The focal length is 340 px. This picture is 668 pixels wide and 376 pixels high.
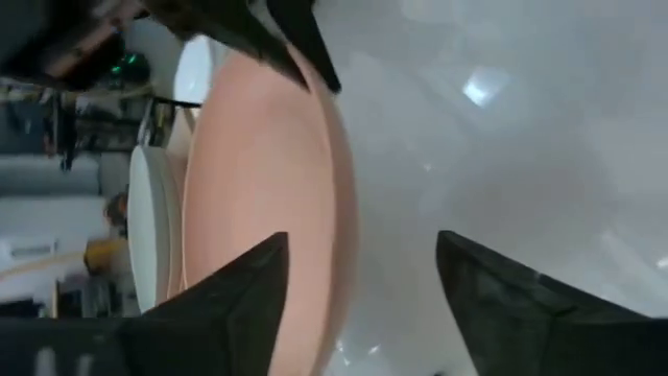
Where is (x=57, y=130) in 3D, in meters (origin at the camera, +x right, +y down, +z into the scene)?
(-2.470, -0.541, 2.961)

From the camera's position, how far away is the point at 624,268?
20.7 cm

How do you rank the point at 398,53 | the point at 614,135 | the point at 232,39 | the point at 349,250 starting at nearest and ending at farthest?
1. the point at 349,250
2. the point at 232,39
3. the point at 614,135
4. the point at 398,53

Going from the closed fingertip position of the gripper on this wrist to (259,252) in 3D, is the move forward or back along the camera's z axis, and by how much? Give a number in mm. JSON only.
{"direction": "back", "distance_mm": 21}

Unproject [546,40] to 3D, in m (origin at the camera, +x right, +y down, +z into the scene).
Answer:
(0.148, -0.107, 0.236)

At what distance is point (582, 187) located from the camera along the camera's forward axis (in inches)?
8.75

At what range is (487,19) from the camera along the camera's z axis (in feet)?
0.88

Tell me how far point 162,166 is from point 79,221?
511.3 cm

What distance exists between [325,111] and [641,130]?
203 millimetres

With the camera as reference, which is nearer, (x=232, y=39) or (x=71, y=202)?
(x=232, y=39)

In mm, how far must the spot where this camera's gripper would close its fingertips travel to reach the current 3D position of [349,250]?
9

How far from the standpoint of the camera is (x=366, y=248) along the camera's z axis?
37.3 centimetres

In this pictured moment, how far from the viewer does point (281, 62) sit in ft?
0.46

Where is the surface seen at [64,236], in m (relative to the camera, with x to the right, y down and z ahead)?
(-3.448, 0.574, 4.229)

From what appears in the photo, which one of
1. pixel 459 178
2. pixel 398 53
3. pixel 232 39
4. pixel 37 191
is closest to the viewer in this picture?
pixel 232 39

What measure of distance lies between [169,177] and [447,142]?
0.862ft

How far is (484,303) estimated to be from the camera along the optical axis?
0.260 feet

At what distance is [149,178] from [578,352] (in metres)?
0.34

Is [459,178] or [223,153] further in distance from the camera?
[459,178]

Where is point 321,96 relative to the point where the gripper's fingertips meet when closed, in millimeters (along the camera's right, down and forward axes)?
(-16, -54, 15)

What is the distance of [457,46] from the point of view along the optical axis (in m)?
0.29

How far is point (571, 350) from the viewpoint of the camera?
54 mm

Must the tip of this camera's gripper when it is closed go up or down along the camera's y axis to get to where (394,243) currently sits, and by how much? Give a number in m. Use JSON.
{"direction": "down", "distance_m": 0.034}

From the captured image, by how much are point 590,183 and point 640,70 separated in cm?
7.1

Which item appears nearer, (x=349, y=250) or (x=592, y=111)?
(x=349, y=250)

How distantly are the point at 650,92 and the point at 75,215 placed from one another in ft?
17.91

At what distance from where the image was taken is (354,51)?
380 mm
